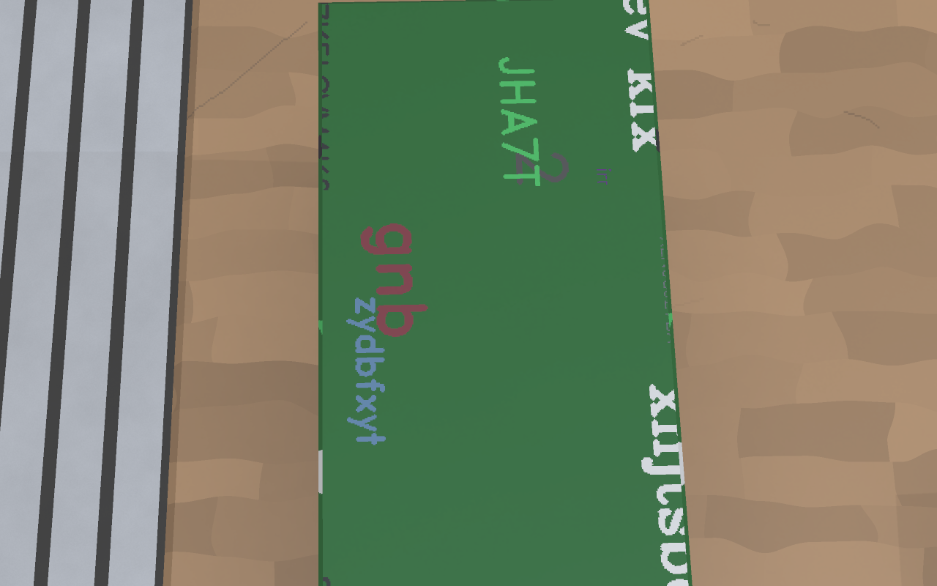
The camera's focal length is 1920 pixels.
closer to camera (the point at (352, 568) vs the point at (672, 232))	The point at (352, 568).
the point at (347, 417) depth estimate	344 mm.
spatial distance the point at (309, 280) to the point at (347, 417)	100 mm.
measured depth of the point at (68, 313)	1170 mm.
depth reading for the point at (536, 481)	340 mm.
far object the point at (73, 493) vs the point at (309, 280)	The point at (73, 493).
